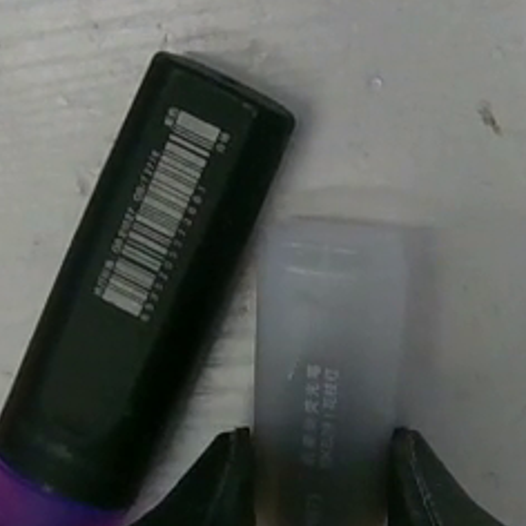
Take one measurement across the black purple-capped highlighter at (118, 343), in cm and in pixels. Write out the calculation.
Actual span ≈ 2.6 cm
Edges: (42, 311), (189, 374)
Span in the image = √((189 - 42)² + (374 - 311)²) = 160 px
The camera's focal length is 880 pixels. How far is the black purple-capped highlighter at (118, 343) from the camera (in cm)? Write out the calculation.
Depth = focal length · actual span / span in the image = 880 · 2.6 / 160 = 14.3 cm
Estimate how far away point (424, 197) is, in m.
0.14
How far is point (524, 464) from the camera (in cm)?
14.8
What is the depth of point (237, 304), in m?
0.15
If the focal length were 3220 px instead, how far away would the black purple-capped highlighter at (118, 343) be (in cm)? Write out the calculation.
Depth = focal length · actual span / span in the image = 3220 · 2.6 / 160 = 52.3 cm
